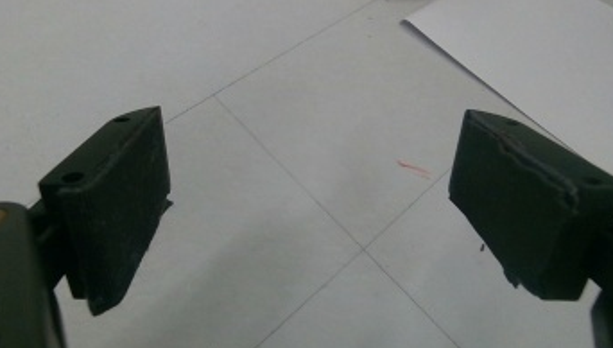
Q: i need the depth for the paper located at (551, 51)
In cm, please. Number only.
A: 20.2
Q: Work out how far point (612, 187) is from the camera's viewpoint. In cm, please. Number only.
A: 6.9
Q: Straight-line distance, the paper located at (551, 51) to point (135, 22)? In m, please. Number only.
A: 0.210
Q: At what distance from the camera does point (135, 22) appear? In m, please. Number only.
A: 0.188
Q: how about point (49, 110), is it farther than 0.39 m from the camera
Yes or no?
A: no
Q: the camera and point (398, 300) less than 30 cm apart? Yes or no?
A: yes
